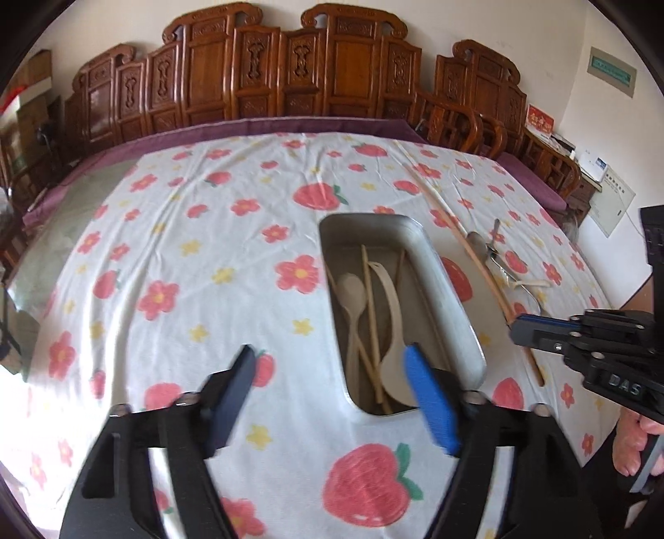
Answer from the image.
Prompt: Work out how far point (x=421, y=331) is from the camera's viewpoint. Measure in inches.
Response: About 10.0 inches.

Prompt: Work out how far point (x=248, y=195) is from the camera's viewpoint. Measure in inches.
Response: About 14.6 inches.

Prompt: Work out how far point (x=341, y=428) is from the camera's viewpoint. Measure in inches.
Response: About 7.4 inches.

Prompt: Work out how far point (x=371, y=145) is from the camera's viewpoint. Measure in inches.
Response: About 21.6 inches.

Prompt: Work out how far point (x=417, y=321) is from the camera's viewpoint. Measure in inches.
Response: About 10.2 inches.

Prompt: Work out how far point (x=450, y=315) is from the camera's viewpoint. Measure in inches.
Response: About 9.0 inches.

